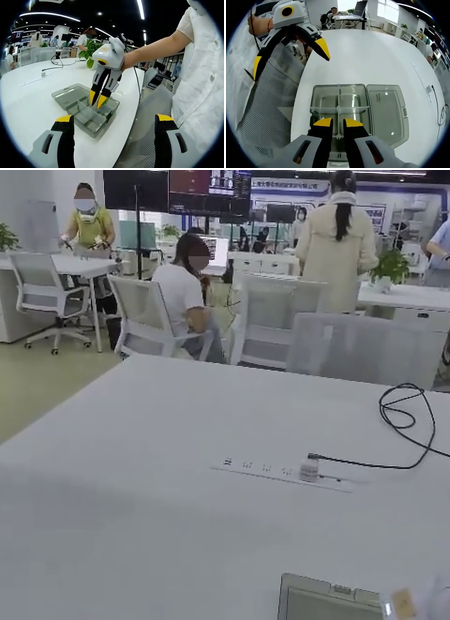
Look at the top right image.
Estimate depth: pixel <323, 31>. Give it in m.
0.527 m
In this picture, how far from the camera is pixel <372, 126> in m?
0.122 m
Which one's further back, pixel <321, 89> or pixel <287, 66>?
pixel <287, 66>
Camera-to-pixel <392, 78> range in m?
0.219 m
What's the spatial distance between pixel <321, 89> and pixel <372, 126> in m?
0.141 m
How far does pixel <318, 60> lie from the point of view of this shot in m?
0.290 m
